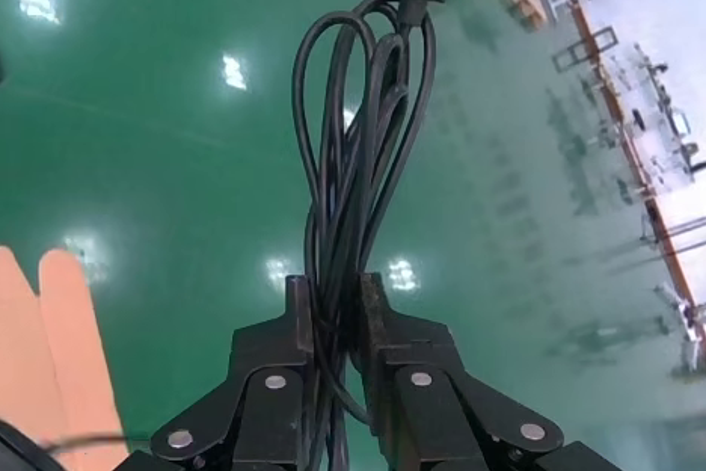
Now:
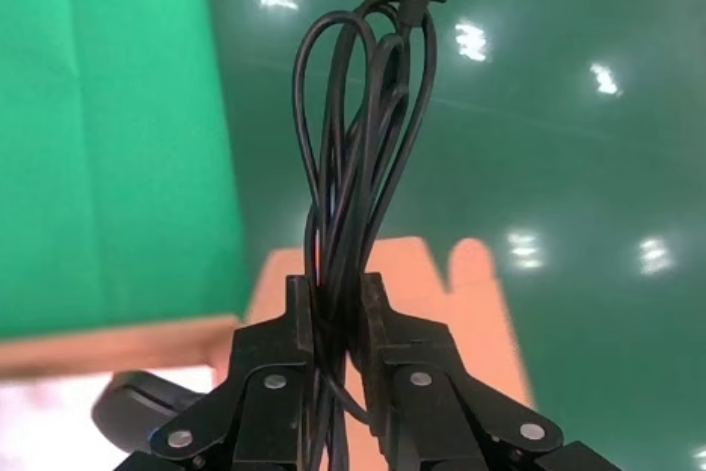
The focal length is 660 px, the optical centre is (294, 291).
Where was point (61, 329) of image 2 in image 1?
out of view
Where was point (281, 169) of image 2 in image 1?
out of view
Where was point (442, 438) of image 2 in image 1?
on the gripper
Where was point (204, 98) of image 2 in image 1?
out of view
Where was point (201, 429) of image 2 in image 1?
on the gripper
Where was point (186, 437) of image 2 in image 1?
on the gripper
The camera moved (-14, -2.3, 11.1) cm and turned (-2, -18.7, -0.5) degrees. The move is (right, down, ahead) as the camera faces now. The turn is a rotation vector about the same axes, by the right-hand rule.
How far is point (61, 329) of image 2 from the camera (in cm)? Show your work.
Match in image 1: out of view, so can't triangulate
Depth by eye ≈ 41.1 cm
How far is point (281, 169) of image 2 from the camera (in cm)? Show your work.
Match in image 1: out of view, so can't triangulate
Depth by eye ≈ 52.0 cm
